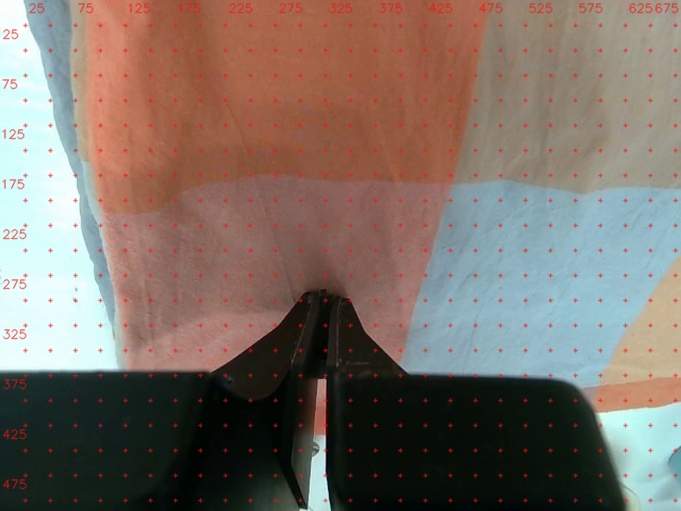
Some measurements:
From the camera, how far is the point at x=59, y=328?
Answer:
approx. 14.0 cm
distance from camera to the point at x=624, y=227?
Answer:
approx. 14.8 cm
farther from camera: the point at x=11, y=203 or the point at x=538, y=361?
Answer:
the point at x=538, y=361
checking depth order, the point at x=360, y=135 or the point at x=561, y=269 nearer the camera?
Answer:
the point at x=360, y=135
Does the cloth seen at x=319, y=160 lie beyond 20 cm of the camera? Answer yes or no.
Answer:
no
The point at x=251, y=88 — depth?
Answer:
approx. 10.4 cm
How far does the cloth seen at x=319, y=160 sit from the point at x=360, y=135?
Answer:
approx. 1.3 cm
